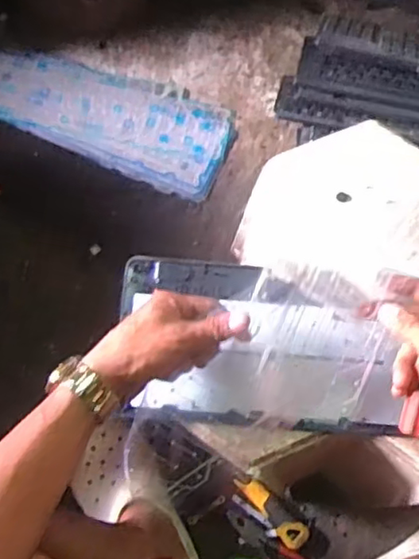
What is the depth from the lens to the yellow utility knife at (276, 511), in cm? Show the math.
Opposite edges: (234, 479), (303, 548)
Actual size parallel to the image plane ≈ 12.6 cm
Size in the image = √((303 - 234)² + (548 - 479)²) = 98 px
Focal length ≈ 620 px
Distance = focal length × actual size / size in the image = 620 × 12.6 / 98 = 79.7 cm
